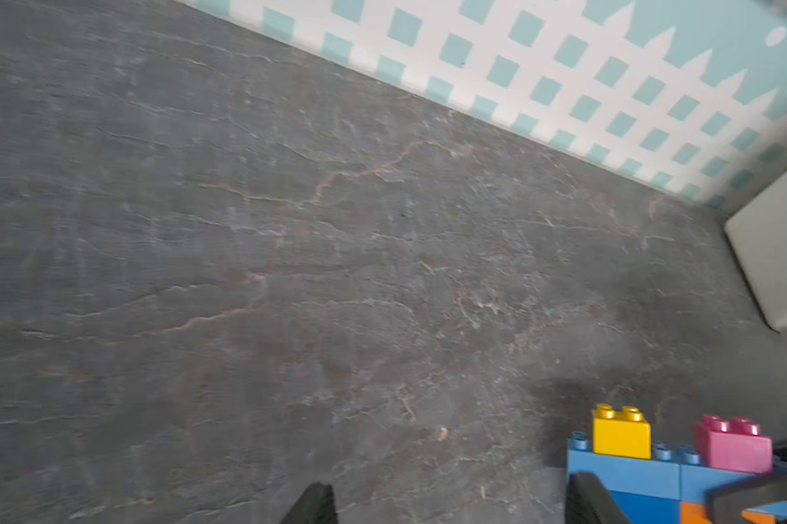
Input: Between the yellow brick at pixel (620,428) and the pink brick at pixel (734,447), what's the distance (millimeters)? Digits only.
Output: 62
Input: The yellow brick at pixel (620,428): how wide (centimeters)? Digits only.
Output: 3.3
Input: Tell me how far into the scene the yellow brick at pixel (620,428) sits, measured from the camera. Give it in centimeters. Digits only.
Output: 26.2
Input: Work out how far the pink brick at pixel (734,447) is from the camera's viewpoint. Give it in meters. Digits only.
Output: 0.250
